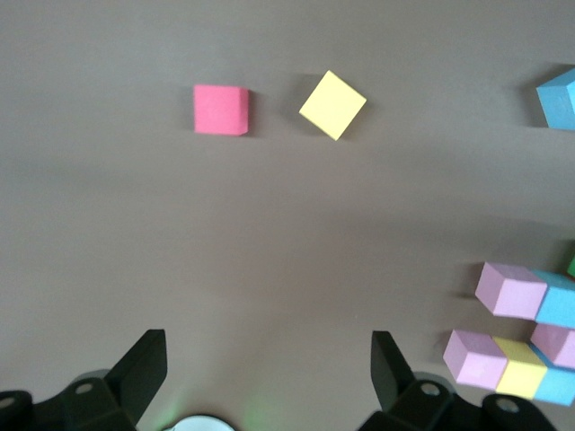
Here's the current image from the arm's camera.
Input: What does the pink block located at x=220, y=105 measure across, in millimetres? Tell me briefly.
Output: The real width of the pink block located at x=220, y=105 is roughly 70 mm.
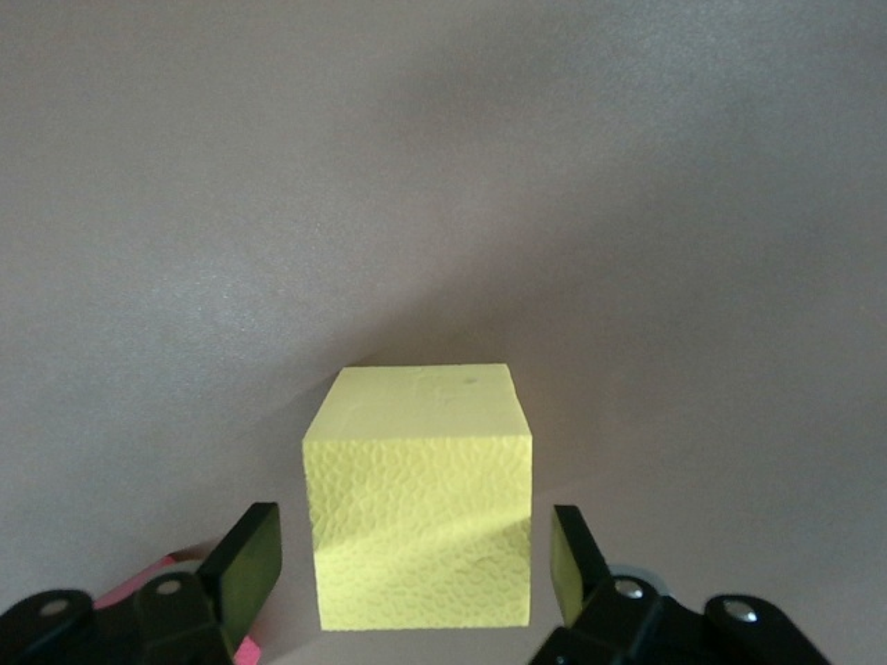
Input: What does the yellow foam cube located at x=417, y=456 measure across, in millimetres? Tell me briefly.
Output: The real width of the yellow foam cube located at x=417, y=456 is roughly 59 mm.
